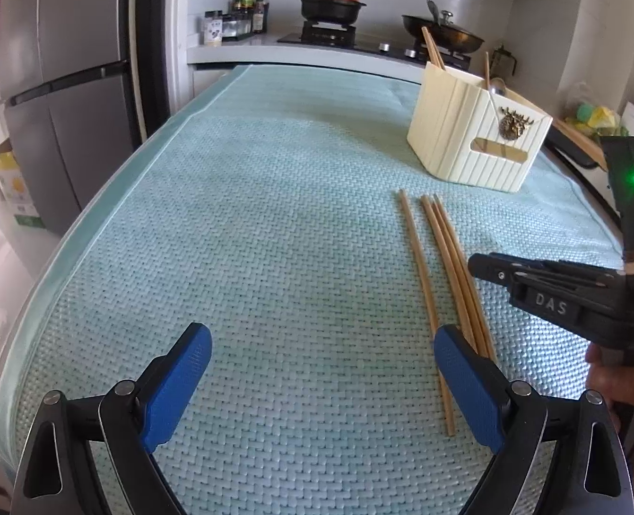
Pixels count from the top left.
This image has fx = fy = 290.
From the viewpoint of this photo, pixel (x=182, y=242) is 21.4 cm away.
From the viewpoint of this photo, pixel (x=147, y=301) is 17.3 cm away.
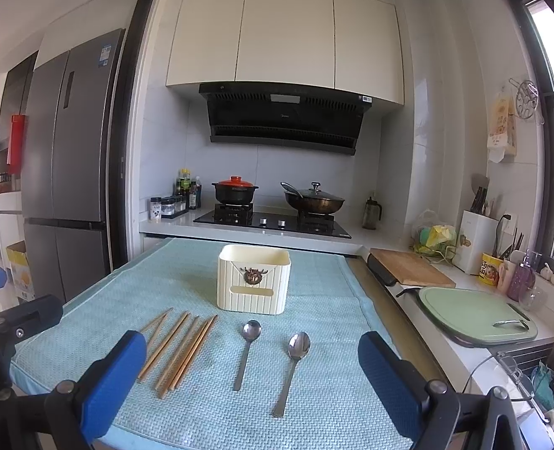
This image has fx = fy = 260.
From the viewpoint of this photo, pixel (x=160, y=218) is 116.5 cm away.
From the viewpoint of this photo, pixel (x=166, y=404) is 27.0 cm away.
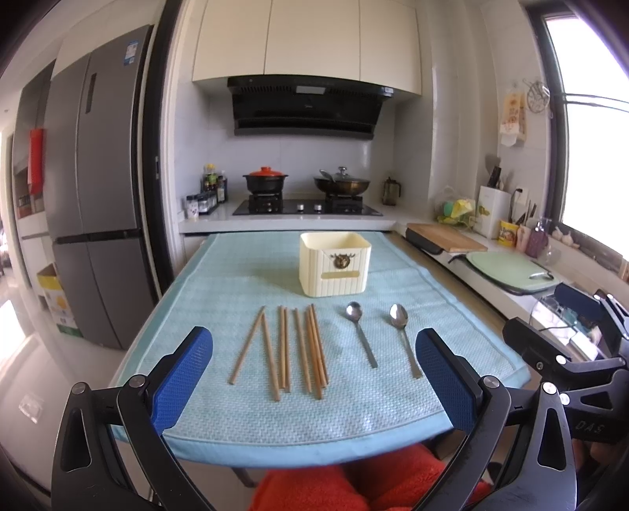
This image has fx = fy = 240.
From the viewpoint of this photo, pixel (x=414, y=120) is 119.7 cm away.
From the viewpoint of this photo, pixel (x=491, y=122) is 86.5 cm away.
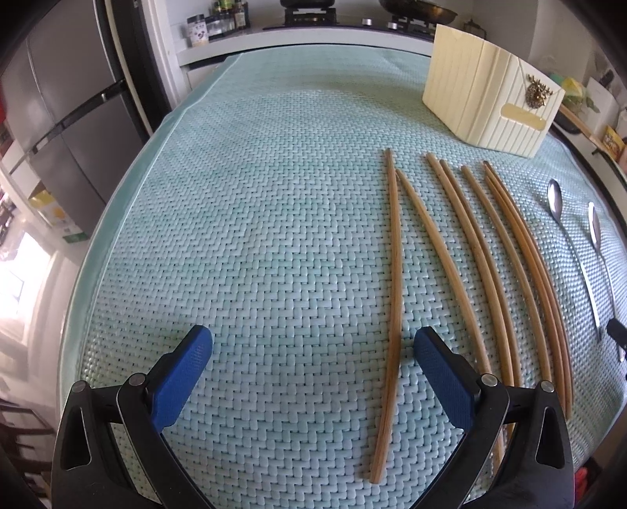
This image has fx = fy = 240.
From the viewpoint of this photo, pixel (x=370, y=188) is 16.6 cm away.
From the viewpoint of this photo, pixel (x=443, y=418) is 8.7 cm away.
